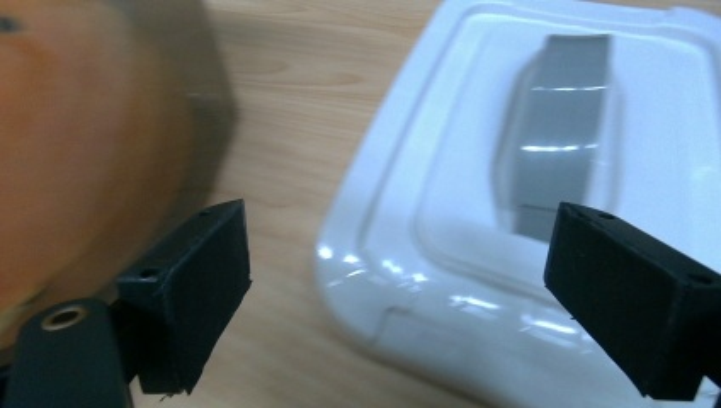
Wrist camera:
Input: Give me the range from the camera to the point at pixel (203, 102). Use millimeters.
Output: 217 millimeters
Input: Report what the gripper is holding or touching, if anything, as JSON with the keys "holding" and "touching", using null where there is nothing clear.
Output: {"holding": null, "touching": null}
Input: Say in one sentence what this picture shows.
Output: A white lidded container with a grey strip on top sits on a wooden surface between two black gripper fingers, with a blurry orange object at the left.
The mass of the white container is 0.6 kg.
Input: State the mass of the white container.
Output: The white container has a mass of 0.6 kg.
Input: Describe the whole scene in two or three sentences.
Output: A close-up, blurry view shows a light wood-grain surface with a glossy white container on the right, which has a raised rim and a grey strip across its top. A large rounded orange object fills the upper left, out of focus. Two black gripper fingers reach in from the lower left and the right edge.
